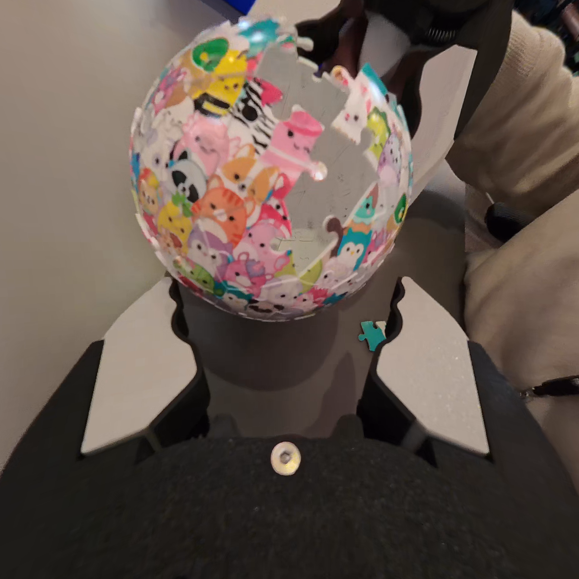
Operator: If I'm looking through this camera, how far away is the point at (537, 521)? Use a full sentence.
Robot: The estimated depth of the point at (537, 521) from the camera is 44 millimeters.
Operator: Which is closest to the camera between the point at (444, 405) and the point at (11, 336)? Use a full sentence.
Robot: Of the point at (444, 405) and the point at (11, 336), the one in front from the camera's view is the point at (444, 405).
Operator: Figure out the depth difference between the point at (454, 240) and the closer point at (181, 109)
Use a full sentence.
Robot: The point at (454, 240) is more remote from the camera than the point at (181, 109) by 256 millimeters.
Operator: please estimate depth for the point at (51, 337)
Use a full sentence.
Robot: Relative to the camera, the point at (51, 337) sits at a depth of 130 millimeters.
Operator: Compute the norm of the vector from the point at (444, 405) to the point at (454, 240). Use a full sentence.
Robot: In the real scene, the point at (444, 405) and the point at (454, 240) are separated by 334 millimeters, point to point.
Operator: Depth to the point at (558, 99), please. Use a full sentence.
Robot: The camera's distance to the point at (558, 99) comes out to 212 millimeters.
